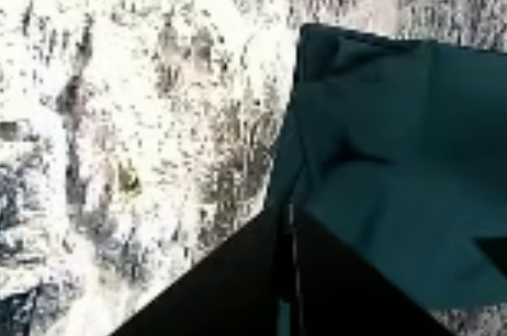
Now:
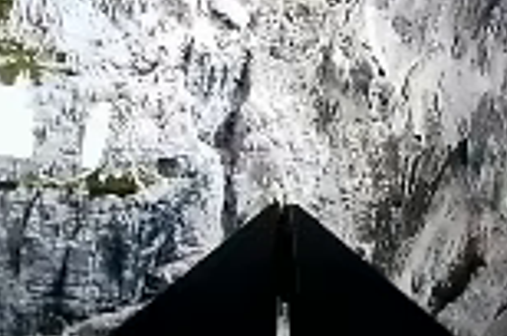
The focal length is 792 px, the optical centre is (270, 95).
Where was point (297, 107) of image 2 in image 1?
[140, 71]
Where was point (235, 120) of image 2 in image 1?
[77, 84]
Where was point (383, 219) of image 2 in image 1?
[225, 181]
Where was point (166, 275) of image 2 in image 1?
[8, 239]
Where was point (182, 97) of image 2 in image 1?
[22, 60]
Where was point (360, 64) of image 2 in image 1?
[200, 31]
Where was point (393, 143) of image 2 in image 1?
[233, 108]
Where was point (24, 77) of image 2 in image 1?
out of view
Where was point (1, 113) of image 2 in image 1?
out of view
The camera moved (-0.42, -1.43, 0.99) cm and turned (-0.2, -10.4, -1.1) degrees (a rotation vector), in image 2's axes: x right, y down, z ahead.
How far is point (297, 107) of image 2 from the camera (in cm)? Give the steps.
Same point in image 1: (140, 71)
Lens distortion: small
Without the rotation = (140, 71) rotated by (0.2, 10.4, 1.1) degrees = (285, 67)
Disparity in y = 67 − 107 = -40 px
Pixels from centre = 67 − 95 = -28 px
Depth = (focal length × move down − pixels from centre × move ahead) ÷ disparity = (792 × (-1.43) − (-28) × 0.99) ÷ (-40) = (-1132.56 − (-27.72)) ÷ (-40) = -1104.84 ÷ (-40) = 27.6 cm
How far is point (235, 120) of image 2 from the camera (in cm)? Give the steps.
Same point in image 1: (77, 84)
Lens distortion: small
Without the rotation = (77, 84) rotated by (0.2, 10.4, 1.1) degrees = (225, 79)
Disparity in y = 79 − 120 = -41 px
Pixels from centre = 79 − 95 = -16 px
Depth = (focal length × move down − pixels from centre × move ahead) ÷ disparity = (792 × (-1.43) − (-16) × 0.99) ÷ (-41) = (-1132.56 − (-15.84)) ÷ (-41) = -1116.72 ÷ (-41) = 27.2 cm
